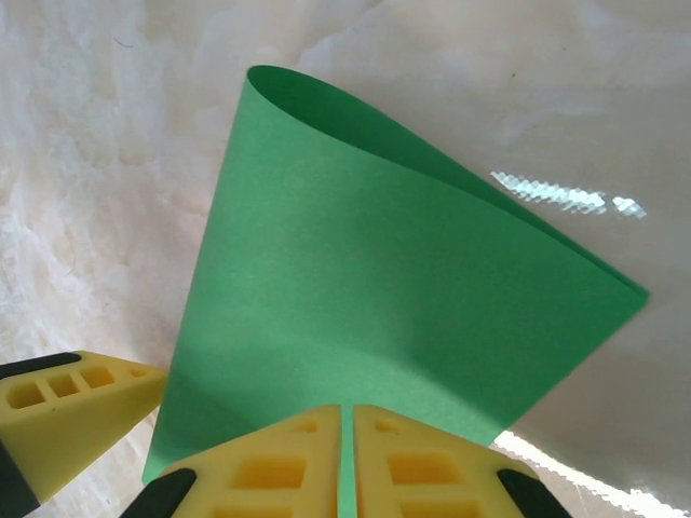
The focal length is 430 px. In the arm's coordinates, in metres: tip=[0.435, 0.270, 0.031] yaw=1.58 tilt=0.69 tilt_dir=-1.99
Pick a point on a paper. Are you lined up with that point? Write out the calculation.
Paper: at (367, 281)
Going straight down, the gripper lands at: (396, 387)
Offset right in the picture: about 0.007 m, ignoring height (the point only appears left of the landing spot because of the viewpoint)
Offset up in the picture: about 0.034 m
Picture right, in the arm's axes = (cos(yaw), sin(yaw)) = (cos(1.58), sin(1.58)) = (-0.009, 1.000)
Picture up, in the arm's axes = (-sin(yaw), cos(yaw)) = (-1.000, -0.009)
Move = offset right * picture right + offset up * picture up = 0.007 * (-0.009, 1.000) + 0.034 * (-1.000, -0.009) = (-0.034, 0.007) m
New position = tip + move = (0.435, 0.270) + (-0.034, 0.007) = (0.401, 0.277) m
Distance to move = sqrt((-0.034)^2 + 0.007^2) = 0.035 m
Lined up (within 0.02 m)? 0.035 >= 0.02, so no
